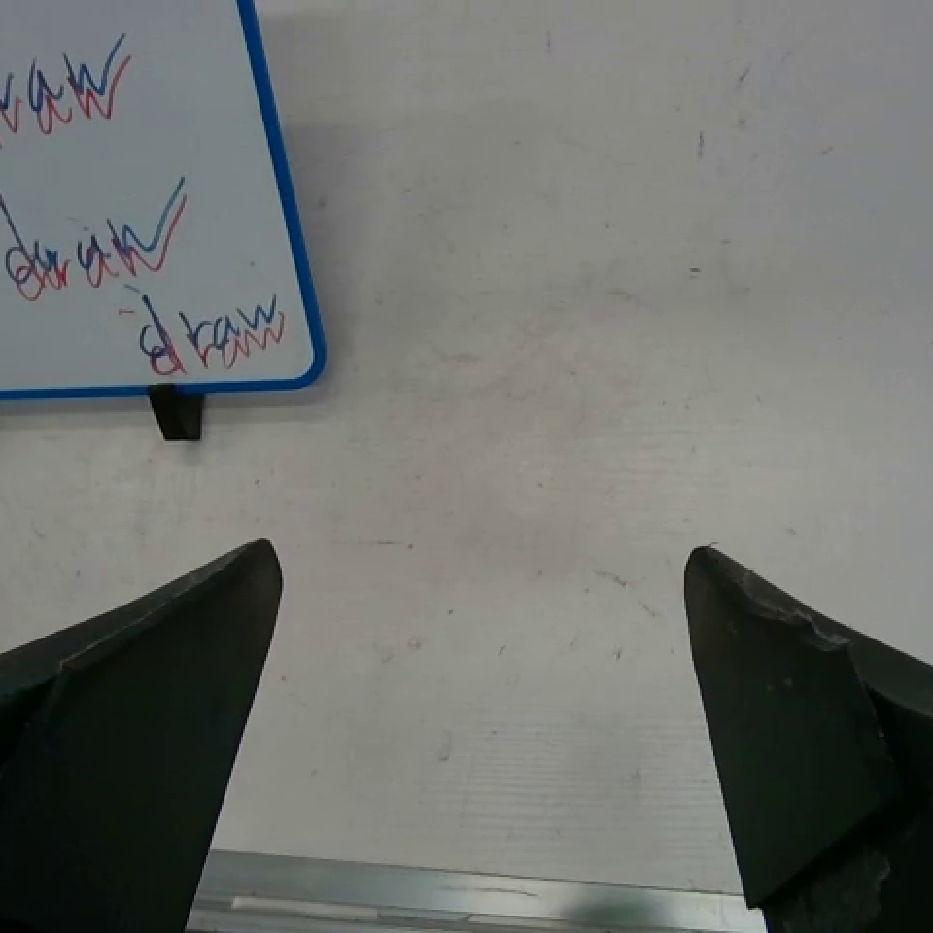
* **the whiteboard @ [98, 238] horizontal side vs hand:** Left
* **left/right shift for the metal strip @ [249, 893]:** Left 12 cm
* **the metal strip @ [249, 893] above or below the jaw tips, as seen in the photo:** Below
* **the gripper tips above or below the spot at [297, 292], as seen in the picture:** Below
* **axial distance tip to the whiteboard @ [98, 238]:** 23 cm
